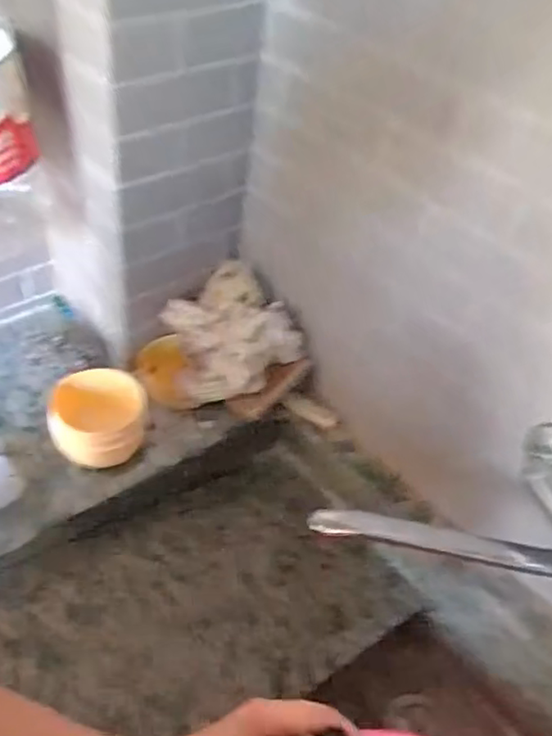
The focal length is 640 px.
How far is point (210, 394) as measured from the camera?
0.80m

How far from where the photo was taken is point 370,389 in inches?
30.15

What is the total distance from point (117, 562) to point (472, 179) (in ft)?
1.76

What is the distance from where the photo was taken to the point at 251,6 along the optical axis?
0.65 m

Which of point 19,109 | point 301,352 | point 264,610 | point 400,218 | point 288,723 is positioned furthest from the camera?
point 301,352

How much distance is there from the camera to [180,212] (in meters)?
0.74

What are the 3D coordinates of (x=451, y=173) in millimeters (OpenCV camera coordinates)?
(151, -168, 592)

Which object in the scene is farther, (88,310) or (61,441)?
(88,310)

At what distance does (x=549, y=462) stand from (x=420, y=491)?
0.587ft

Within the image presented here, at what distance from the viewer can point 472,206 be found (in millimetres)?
596

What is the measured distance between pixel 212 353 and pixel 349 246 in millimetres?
211

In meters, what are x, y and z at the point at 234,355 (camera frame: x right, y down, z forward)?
(-0.050, -0.014, 0.768)

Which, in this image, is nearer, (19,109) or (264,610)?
(19,109)

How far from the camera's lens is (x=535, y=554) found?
1.888 feet

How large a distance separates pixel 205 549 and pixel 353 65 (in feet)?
1.79

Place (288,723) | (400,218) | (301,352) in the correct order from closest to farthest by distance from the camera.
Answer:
(288,723), (400,218), (301,352)

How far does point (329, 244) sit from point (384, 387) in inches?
6.95

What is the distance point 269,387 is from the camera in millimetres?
812

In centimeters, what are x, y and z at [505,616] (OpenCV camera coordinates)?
(24.8, 26.9, 69.4)

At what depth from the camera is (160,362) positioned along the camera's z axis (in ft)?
2.72

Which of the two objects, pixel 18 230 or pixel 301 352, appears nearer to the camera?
pixel 18 230

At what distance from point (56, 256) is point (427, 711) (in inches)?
29.61

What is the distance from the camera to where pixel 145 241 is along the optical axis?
72.9 centimetres
